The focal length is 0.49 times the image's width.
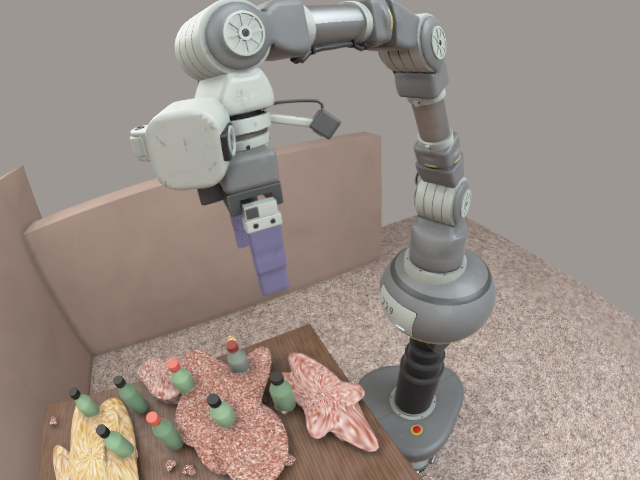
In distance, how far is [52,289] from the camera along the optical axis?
142.0 centimetres

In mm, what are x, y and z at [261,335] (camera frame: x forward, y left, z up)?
(1901, 370, -604)

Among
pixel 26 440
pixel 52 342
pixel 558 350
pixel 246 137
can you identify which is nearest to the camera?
pixel 246 137

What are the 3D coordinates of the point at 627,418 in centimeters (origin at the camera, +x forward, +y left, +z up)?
(91.6, -169.3, -98.3)

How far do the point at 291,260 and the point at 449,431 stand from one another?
4.792 feet

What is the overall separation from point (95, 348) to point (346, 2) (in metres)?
2.368

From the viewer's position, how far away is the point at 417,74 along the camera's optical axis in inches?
17.50

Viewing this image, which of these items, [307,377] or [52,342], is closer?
[307,377]

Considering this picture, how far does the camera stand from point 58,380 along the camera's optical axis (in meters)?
1.168

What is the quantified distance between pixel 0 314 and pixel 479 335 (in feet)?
8.482

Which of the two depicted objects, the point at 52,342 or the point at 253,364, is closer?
the point at 253,364

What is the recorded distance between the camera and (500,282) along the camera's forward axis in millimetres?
2090

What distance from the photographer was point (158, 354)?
5.811 feet

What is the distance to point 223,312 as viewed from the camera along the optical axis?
81.12 inches

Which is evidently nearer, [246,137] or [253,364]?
[246,137]

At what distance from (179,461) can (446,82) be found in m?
0.966

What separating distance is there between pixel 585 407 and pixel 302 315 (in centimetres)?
186.2

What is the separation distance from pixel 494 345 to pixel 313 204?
1.447 m

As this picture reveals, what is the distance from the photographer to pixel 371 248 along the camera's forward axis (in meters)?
2.411

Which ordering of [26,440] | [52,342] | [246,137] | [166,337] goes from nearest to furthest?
[246,137] < [26,440] < [52,342] < [166,337]

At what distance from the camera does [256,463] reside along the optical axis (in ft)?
1.763

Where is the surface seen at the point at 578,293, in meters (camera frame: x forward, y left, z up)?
(1.827, -2.001, -0.414)

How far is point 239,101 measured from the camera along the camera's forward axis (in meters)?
0.232
